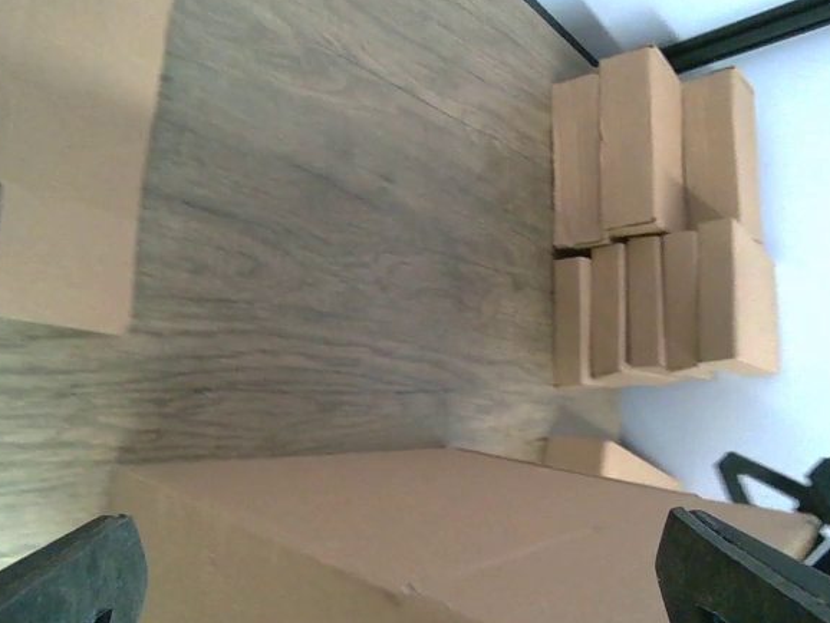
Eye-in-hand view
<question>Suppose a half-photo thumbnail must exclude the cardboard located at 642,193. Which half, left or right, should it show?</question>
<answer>Left</answer>
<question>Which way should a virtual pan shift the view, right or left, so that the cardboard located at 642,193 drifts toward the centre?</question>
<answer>Right</answer>
